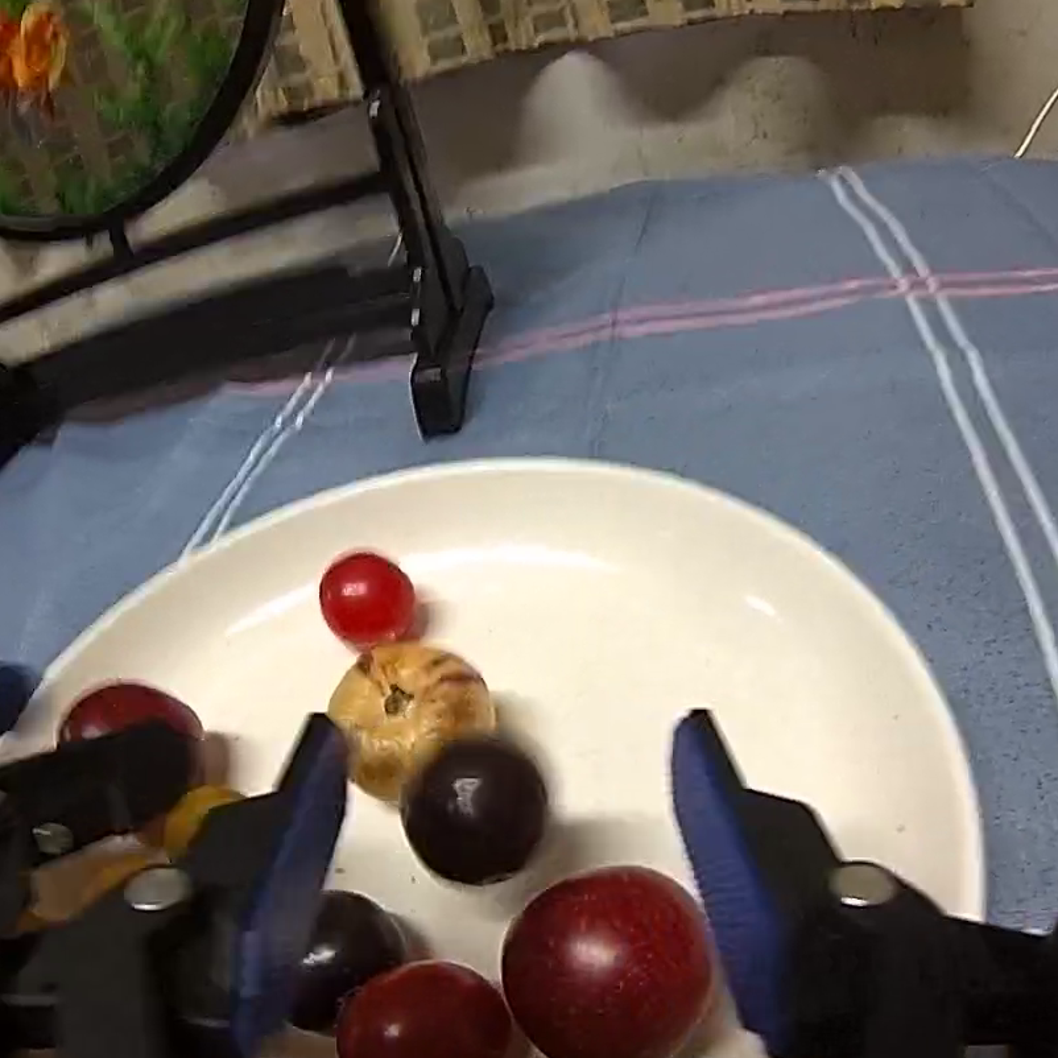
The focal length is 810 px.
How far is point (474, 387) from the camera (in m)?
0.368
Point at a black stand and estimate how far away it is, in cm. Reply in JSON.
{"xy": [447, 352], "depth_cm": 36.3}
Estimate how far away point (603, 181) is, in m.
0.957
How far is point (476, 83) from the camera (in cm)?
89.9
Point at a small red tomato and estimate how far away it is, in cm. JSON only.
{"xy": [368, 596], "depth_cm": 22.8}
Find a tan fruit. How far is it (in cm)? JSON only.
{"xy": [410, 709], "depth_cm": 18.2}
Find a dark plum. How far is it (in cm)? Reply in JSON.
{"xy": [474, 808], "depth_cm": 14.4}
